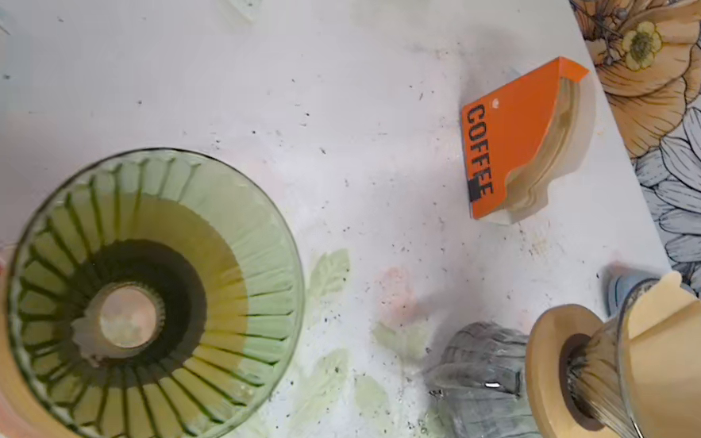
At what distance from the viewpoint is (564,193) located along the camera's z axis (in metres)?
0.60

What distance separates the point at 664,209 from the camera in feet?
2.45

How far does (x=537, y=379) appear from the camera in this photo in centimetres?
34.2

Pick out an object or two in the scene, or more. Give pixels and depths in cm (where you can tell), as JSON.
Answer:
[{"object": "wooden collar", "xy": [554, 382], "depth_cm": 34.7}, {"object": "ribbed green glass dripper", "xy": [153, 298]}]

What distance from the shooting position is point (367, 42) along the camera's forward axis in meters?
0.50

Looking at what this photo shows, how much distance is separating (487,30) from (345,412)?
1.419ft

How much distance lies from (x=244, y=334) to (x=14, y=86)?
22.3 centimetres

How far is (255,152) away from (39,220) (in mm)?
238

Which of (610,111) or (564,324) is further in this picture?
(610,111)

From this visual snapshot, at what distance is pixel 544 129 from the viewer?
0.45 metres

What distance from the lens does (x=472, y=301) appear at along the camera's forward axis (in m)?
0.48

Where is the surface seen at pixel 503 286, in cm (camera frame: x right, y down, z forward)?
(14.8, 5.9, 50.3)

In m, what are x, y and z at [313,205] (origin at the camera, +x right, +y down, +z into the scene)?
(-0.027, -0.012, 0.418)

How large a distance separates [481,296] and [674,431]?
0.637ft

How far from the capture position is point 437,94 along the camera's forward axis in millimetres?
529

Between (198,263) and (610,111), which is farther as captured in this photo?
(610,111)

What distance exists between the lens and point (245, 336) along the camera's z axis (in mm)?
223

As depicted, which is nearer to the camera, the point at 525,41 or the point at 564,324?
the point at 564,324
